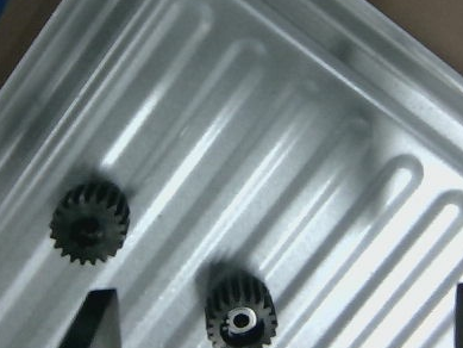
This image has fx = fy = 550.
Operator: How much is the width of the gear at x=91, y=217? No need to be exact.
Robot: 0.02 m
Operator: Depth reading at the gear at x=91, y=217? No need to be exact.
Robot: 0.16 m
